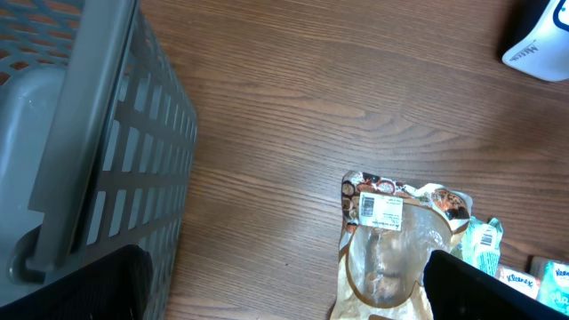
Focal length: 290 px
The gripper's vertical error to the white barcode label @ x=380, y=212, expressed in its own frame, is 13.2 centimetres down.
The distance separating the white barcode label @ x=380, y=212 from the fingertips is 27.0 centimetres.
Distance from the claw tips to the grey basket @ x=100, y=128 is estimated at 7.8 centimetres.
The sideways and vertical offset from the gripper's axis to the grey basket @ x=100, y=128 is 6.4 centimetres left and 3.8 centimetres up.
